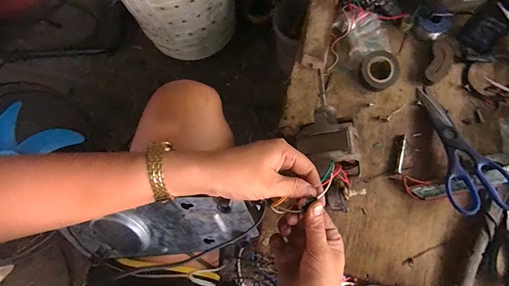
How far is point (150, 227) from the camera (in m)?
0.36
